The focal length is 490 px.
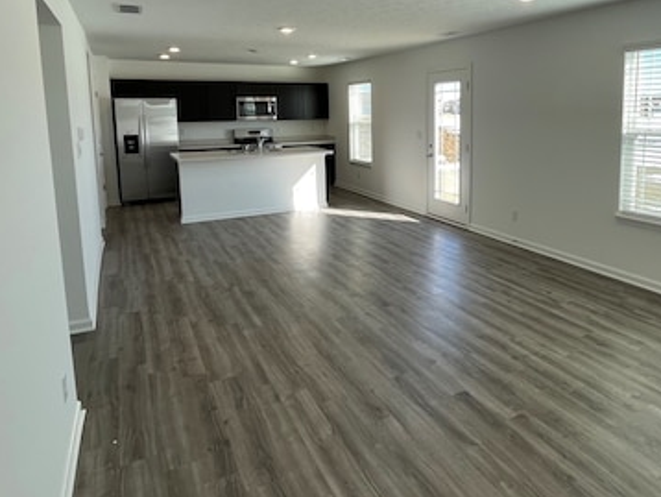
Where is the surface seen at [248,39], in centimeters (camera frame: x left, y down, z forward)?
(96, -252, 568)

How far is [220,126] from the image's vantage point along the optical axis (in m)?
9.01

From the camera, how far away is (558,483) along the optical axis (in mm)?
2092

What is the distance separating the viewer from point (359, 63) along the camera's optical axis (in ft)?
26.3

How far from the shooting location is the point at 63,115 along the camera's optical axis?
331cm

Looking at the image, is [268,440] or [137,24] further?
[137,24]

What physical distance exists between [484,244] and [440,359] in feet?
8.60

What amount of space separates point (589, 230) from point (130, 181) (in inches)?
268

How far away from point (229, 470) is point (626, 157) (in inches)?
147

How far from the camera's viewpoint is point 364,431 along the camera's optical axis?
2512 millimetres

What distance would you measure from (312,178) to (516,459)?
18.7 ft

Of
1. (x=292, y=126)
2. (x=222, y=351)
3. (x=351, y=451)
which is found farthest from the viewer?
(x=292, y=126)

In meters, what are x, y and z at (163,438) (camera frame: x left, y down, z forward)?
(0.76, 0.86, 2.60)

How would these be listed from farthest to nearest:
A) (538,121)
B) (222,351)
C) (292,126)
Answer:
(292,126), (538,121), (222,351)

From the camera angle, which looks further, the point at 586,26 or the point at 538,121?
the point at 538,121

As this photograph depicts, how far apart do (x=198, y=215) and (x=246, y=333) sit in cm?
377

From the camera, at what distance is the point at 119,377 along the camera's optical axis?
124 inches

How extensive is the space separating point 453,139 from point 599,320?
330cm

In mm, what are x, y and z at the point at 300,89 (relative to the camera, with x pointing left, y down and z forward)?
(547, -3108, 9205)

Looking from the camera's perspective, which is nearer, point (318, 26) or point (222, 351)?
point (222, 351)

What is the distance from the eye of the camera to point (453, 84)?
587 centimetres

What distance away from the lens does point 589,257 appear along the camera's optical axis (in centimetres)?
441

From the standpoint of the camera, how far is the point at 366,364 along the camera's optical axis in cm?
308
